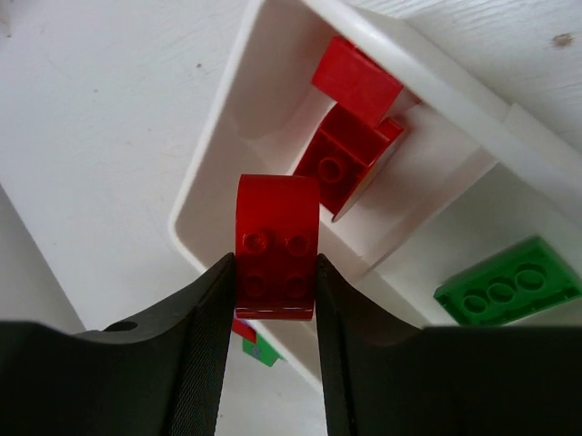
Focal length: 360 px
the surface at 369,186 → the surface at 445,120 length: 57 millimetres
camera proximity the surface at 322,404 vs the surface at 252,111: the surface at 252,111
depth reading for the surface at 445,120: 176 millimetres
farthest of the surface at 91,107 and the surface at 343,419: the surface at 91,107
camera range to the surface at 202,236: 195 millimetres
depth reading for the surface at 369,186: 215 millimetres
